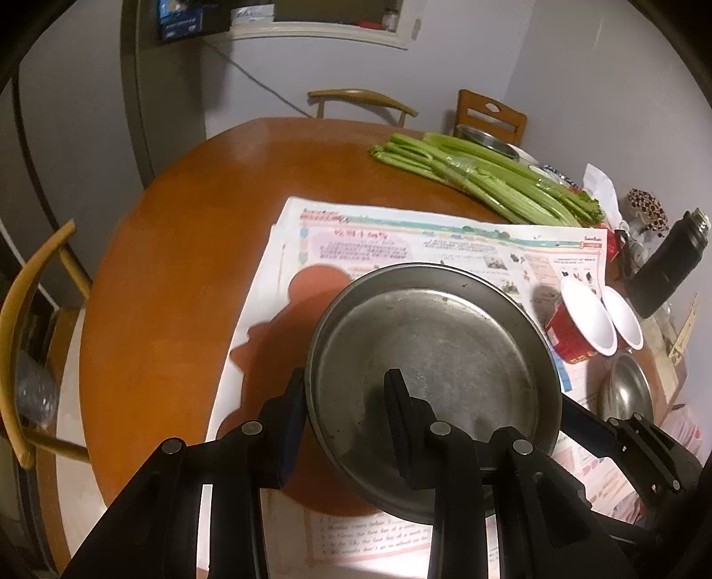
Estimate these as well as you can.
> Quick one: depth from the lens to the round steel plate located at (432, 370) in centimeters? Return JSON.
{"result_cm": 13.7}
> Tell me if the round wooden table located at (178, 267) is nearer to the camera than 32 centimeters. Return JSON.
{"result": true}
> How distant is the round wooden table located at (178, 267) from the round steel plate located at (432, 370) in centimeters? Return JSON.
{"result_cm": 24.8}
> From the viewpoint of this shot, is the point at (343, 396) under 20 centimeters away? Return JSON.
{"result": true}
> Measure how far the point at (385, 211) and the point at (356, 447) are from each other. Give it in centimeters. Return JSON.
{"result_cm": 29.4}
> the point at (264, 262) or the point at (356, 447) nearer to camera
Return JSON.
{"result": "point at (356, 447)"}
